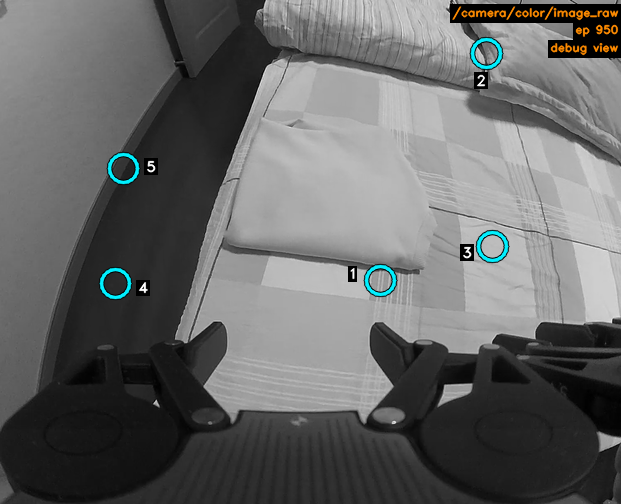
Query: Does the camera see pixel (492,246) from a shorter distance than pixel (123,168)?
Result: yes
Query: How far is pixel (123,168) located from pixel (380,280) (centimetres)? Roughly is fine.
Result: Around 143 centimeters.
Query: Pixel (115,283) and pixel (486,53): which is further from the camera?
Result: I think pixel (115,283).
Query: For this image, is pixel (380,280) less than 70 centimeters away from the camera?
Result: yes
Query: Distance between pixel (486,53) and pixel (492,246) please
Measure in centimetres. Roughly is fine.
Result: Roughly 52 centimeters in a straight line.
